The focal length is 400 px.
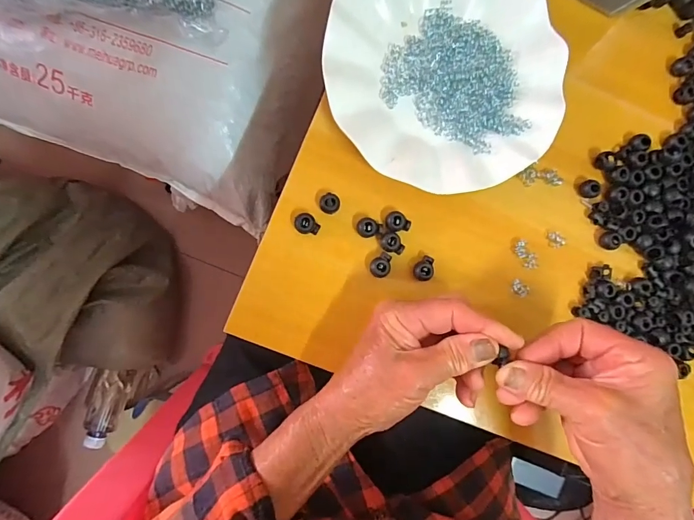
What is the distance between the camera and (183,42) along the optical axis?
392 mm

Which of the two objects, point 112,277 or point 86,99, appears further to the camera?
point 112,277

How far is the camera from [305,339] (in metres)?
0.306

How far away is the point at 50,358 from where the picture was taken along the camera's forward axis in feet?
1.866

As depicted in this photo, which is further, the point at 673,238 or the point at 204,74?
the point at 204,74

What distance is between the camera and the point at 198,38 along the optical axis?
0.394 metres

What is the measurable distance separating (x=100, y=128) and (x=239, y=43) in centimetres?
17.5

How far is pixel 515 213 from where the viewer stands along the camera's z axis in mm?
327

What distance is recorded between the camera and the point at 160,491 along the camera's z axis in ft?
1.199

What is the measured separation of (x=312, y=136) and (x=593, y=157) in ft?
0.770

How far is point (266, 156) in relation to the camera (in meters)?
0.455

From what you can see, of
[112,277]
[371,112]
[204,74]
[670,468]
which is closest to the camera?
[670,468]

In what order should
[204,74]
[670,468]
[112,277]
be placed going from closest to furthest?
[670,468]
[204,74]
[112,277]

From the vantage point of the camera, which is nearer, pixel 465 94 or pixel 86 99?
pixel 465 94

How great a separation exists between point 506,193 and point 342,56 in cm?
16.6

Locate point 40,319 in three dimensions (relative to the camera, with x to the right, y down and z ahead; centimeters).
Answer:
(-45.1, 8.7, 59.1)

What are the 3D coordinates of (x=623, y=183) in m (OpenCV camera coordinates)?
(0.226, -0.063, 0.329)

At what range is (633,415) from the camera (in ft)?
0.716

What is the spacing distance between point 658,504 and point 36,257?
0.755 m

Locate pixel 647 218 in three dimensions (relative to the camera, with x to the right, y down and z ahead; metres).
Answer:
(0.247, -0.034, 0.328)

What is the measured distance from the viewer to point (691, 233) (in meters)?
0.326

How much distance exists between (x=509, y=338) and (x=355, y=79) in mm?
214

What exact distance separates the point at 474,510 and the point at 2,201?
761mm
